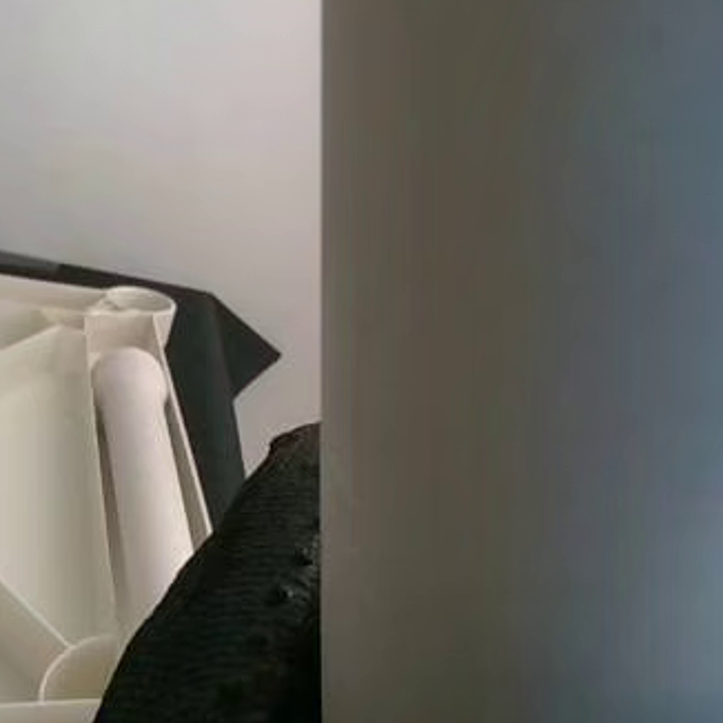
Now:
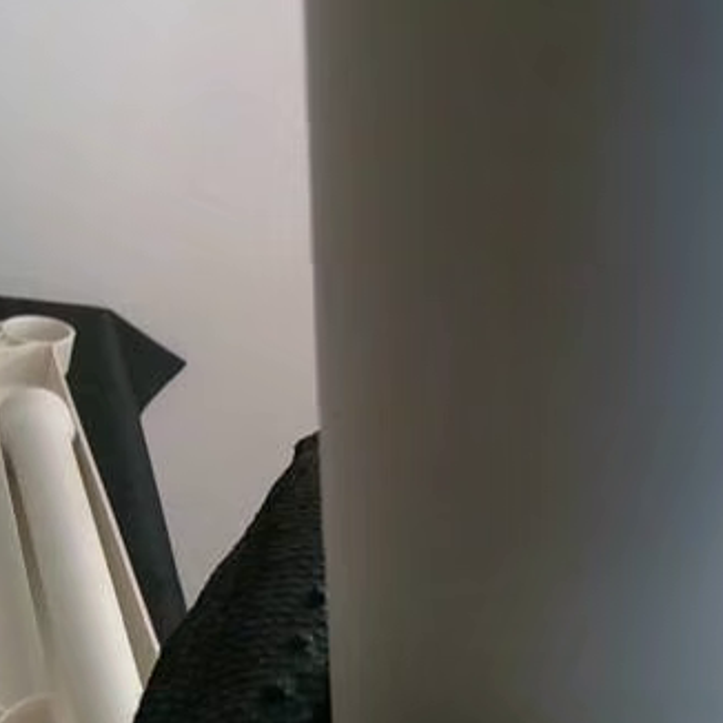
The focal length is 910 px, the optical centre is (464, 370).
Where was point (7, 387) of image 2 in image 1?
[106, 347]
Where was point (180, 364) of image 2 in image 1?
[276, 356]
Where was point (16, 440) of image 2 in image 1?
[109, 395]
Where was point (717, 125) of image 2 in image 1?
out of view
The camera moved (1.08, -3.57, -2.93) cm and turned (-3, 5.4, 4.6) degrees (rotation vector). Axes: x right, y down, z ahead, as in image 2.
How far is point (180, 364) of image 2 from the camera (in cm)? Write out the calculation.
Same point in image 1: (276, 356)
Lens distortion: small
Corrected for the turn = (276, 356) rotated by (3, -5.4, -4.6) degrees = (182, 326)
Disparity in y = 326 - 364 = -38 px
Pixels from centre = 326 - 370 = -44 px
Depth = (focal length * move down - pixels from centre * move ahead) / disparity = (910 * (-3.57) - (-44) * (-2.93)) / (-38) = (-3248.7 - 128.92) / (-38) = -3377.62 / (-38) = 88.9 cm
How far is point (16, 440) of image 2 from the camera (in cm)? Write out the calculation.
Same point in image 1: (109, 395)
Lens distortion: small
Corrected for the turn = (109, 395) rotated by (3, -5.4, -4.6) degrees = (8, 381)
Disparity in y = 381 - 440 = -59 px
Pixels from centre = 381 - 370 = 11 px
Depth = (focal length * move down - pixels from centre * move ahead) / disparity = (910 * (-3.57) - 11 * (-2.93)) / (-59) = (-3248.7 - (-32.23)) / (-59) = -3216.47 / (-59) = 54.5 cm
